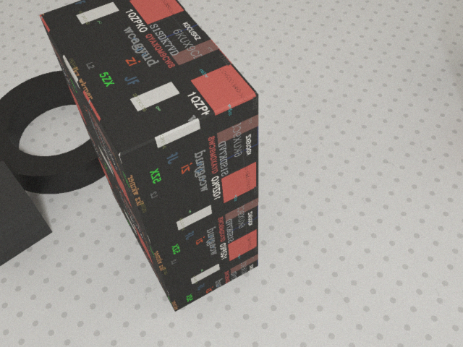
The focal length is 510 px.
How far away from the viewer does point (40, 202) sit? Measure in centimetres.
39.2

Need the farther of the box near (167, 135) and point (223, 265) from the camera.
point (223, 265)

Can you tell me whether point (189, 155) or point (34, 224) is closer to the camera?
point (189, 155)

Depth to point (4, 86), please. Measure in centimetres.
46.9

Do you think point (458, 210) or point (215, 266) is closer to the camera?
point (215, 266)

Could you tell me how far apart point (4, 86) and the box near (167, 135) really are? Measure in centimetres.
32.6

